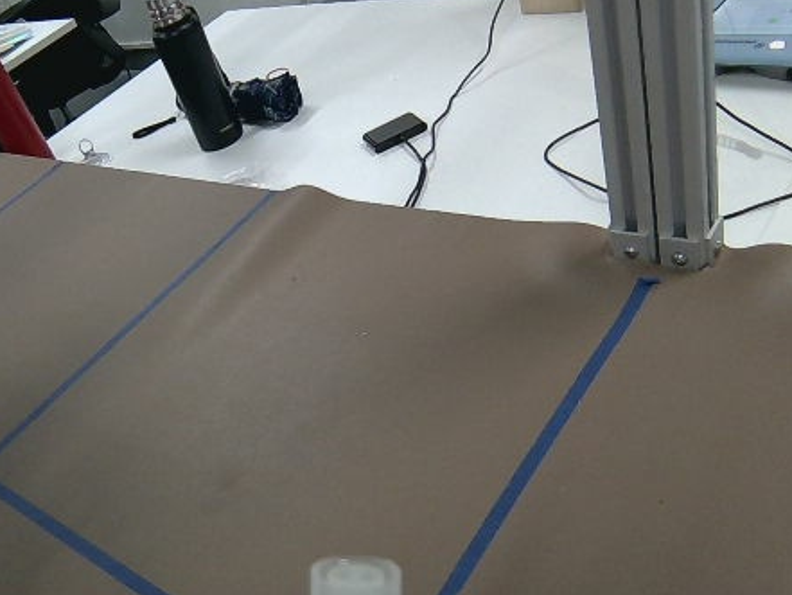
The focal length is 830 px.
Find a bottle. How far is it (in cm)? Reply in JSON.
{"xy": [178, 33], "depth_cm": 112.4}
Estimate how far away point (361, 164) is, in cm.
104.9
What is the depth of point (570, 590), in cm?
42.3
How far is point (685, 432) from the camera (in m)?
0.47
